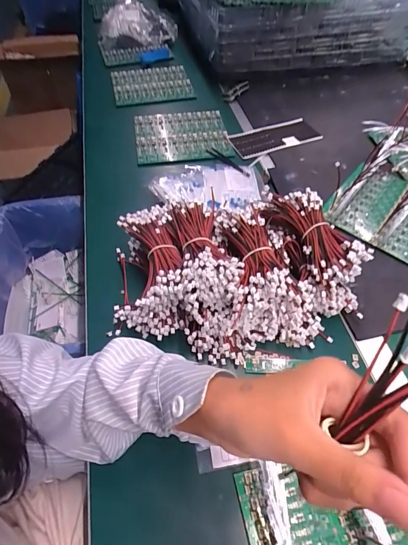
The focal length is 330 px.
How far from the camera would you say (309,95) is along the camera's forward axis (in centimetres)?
81.3

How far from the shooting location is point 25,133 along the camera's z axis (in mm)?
1484

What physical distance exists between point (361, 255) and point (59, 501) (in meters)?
0.504

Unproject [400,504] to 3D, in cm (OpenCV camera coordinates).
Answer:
(7.7, 9.1, 12.9)

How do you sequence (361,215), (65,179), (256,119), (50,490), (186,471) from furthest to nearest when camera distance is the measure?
(65,179) → (256,119) → (361,215) → (50,490) → (186,471)

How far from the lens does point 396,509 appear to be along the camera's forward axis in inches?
5.09

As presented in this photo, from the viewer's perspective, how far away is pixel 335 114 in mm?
760

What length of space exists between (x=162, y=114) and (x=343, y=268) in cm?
56.1

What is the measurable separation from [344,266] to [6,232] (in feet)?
2.459

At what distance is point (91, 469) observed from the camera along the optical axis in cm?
34.7

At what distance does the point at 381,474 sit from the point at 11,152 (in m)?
1.618

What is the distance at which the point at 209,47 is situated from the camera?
851 mm

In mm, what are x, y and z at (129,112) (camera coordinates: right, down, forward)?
(-172, -368, 756)

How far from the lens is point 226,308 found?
41.2 cm

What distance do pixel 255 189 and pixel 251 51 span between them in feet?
1.502

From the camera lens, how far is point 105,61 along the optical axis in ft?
3.050

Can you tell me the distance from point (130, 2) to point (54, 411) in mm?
1135

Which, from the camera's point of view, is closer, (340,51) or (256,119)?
(256,119)

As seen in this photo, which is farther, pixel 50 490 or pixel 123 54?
pixel 123 54

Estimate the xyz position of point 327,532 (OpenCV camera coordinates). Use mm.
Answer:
(120, 253, 320)

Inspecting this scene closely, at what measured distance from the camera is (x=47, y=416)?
0.323 metres

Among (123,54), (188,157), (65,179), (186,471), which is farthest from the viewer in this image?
(65,179)
